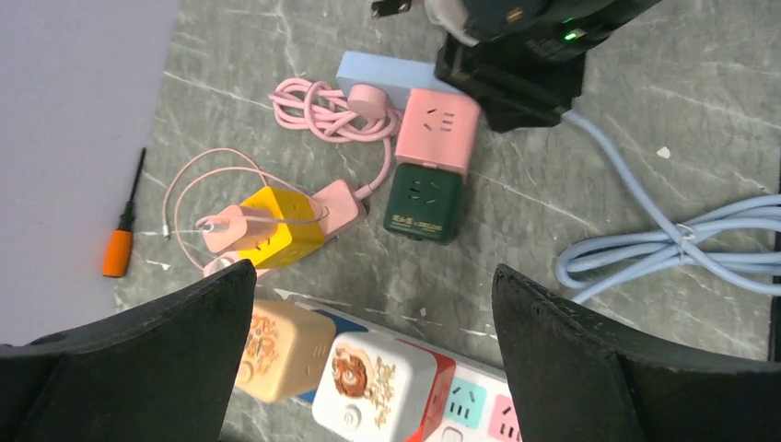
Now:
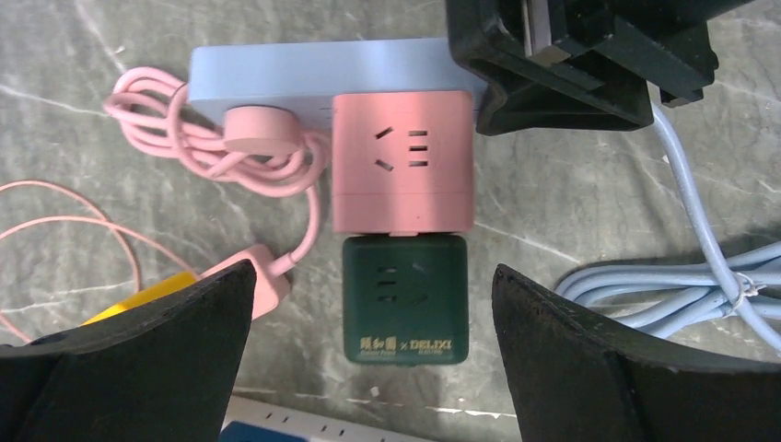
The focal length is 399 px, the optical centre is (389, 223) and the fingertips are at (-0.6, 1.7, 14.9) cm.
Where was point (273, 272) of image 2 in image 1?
[357, 195]
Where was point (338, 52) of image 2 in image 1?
[419, 67]
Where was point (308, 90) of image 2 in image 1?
[399, 83]
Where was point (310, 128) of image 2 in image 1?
[394, 107]
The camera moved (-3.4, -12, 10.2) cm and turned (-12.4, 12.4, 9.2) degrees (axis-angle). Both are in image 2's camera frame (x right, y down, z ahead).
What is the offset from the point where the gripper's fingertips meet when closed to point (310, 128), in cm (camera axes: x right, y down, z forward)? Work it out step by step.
Match in image 1: (394, 107)
Lens distortion: small
With the camera's turn undone = (394, 107) rotated by (12.4, -12.4, -9.2) degrees = (274, 9)
Parallax in y = 9 - 128 = -119 px
Pixels from centre = 9 - 223 = -214 px
Depth = (focal length · move down - pixels from centre · move ahead) / parallax = (399 · (-12) - (-214) · 10.2) / (-119) = (-4788 - (-2182.8)) / (-119) = -2605.2 / (-119) = 21.9 cm
Right of the camera = (x - centre x) · depth / focal length = (310 - 389) · 21.9 / 399 = -4.3 cm
Down from the camera = (y - centre y) · depth / focal length = (128 - 223) · 21.9 / 399 = -5.2 cm
Offset = (right, down, depth) - fingertips = (-4.3, -5.2, 21.9) - (-0.6, 1.7, 14.9) = (-3.7, -6.9, 7.0) cm
If I closed now, would that point be between the fingertips? no
